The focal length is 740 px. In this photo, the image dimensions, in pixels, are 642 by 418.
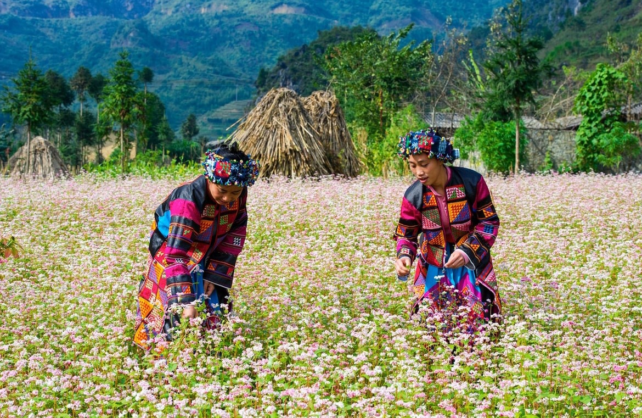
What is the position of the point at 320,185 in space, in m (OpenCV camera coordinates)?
(-0.01, -0.43, 13.91)

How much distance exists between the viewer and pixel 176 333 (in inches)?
174

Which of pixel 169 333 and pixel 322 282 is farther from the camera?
pixel 322 282

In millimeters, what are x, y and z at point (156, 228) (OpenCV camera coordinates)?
(-1121, 134, 5016)

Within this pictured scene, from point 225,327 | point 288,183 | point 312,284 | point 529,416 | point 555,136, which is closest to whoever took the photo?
point 529,416

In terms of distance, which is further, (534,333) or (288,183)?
(288,183)

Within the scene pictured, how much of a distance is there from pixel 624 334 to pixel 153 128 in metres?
58.2

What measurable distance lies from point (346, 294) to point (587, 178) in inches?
402

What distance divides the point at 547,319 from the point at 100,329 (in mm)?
2997

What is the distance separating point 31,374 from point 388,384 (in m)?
2.12

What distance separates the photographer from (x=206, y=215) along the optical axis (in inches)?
190

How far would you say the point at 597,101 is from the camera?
837 inches

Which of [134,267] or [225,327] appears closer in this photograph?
[225,327]

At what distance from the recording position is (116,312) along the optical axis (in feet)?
18.0

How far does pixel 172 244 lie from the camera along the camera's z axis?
469 cm

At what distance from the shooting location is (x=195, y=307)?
4.57 m

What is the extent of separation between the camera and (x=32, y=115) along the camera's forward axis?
857 inches

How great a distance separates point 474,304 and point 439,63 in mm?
32645

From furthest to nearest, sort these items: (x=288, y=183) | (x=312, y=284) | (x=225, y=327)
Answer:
(x=288, y=183)
(x=312, y=284)
(x=225, y=327)

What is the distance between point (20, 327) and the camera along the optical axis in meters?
5.05

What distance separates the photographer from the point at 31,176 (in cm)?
1594

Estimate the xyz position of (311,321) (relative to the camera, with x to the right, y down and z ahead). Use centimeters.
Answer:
(-7, 81, 532)

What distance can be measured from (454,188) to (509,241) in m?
3.97
